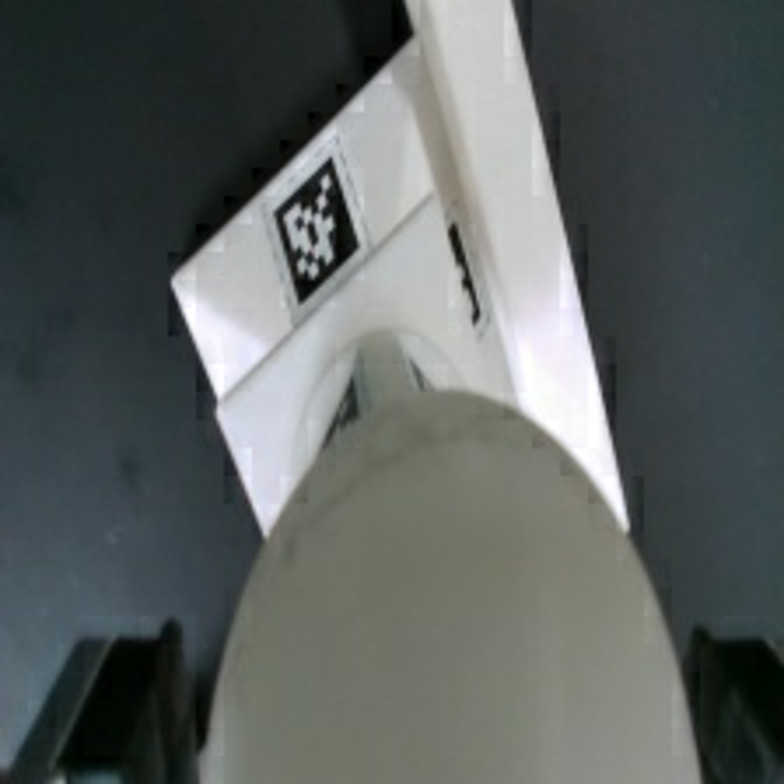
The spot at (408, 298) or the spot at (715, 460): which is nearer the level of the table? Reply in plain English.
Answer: The spot at (715, 460) is lower.
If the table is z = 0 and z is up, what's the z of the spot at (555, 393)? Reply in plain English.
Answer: It's 30 millimetres up.
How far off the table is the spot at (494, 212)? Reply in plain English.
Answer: It's 30 millimetres up.
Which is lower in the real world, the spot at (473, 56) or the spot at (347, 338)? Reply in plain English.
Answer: It's the spot at (473, 56).
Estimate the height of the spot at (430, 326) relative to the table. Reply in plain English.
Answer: Its height is 63 millimetres.
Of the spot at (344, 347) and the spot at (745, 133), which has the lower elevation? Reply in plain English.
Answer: The spot at (745, 133) is lower.
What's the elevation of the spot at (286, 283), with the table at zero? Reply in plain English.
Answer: Its height is 20 millimetres.
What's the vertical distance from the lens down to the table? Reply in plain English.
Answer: It's 182 millimetres up.
